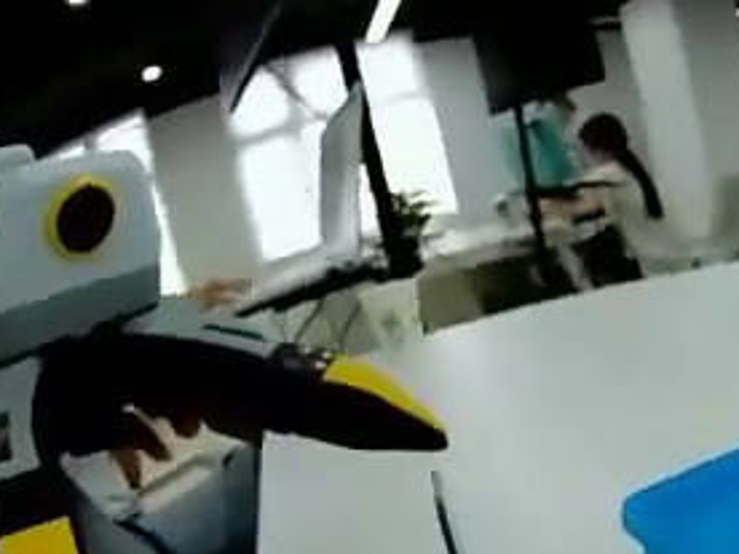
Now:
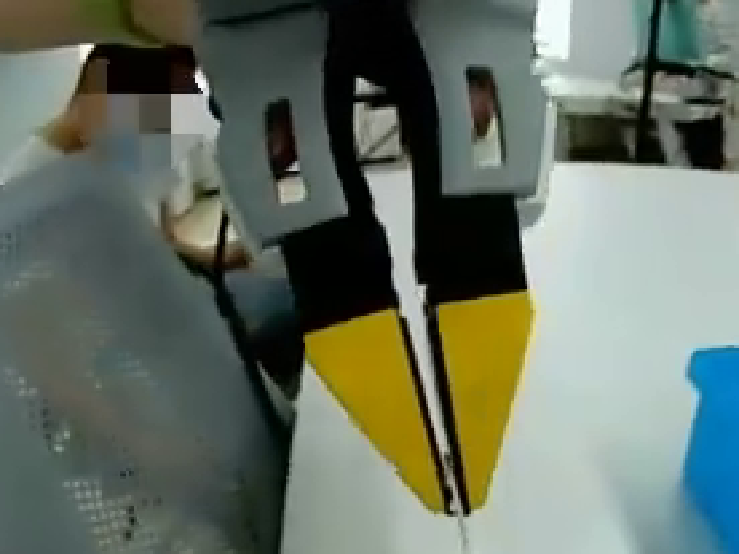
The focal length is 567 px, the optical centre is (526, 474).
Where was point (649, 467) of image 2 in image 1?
out of view
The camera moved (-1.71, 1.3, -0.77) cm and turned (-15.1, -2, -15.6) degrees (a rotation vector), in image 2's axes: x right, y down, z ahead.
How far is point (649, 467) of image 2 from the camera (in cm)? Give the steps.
Same point in image 1: out of view, so can't triangulate
Depth by eye ≈ 22.2 cm
